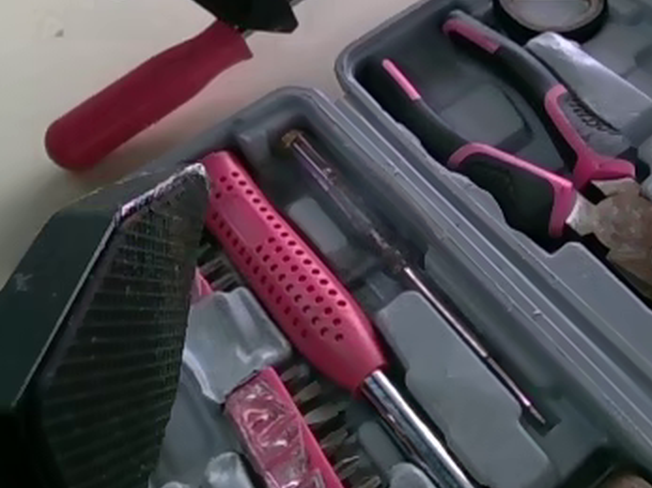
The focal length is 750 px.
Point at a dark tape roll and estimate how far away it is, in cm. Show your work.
Position in the image: (575, 21)
Edge pixels: (495, 3), (605, 3)
Apparent size = 605 − 495 = 110 px
Real size ≈ 4.3 cm
Distance = focal length × real size / apparent size = 750 × 4.3 / 110 = 29.3 cm
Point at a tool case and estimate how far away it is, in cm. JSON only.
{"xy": [634, 396], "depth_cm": 18.9}
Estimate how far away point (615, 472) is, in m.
0.183
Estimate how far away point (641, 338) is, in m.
0.200
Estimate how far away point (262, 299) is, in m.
0.230
